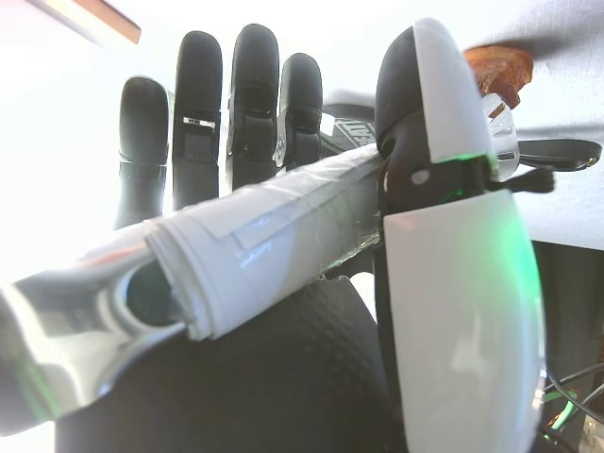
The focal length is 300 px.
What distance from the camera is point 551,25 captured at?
0.146 metres

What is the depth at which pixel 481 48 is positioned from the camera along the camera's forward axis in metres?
0.173

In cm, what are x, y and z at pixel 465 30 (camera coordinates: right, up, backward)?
(9.4, 12.3, -16.6)

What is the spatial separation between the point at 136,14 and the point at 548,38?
286 mm

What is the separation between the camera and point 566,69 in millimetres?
169

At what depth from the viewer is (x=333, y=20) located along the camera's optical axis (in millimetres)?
186

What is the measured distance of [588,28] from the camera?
5.54 inches

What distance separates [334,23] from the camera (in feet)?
0.615

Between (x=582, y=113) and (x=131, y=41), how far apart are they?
354mm

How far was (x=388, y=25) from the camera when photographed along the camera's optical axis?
0.586 feet

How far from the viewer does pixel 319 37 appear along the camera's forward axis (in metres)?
0.204

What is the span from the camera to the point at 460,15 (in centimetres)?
15.7

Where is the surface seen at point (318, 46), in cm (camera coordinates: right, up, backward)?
(1.1, 14.2, -21.4)

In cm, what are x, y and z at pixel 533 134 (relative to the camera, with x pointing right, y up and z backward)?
(19.2, 9.1, -24.1)

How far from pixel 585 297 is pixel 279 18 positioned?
115.7 cm

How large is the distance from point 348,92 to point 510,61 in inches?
5.10
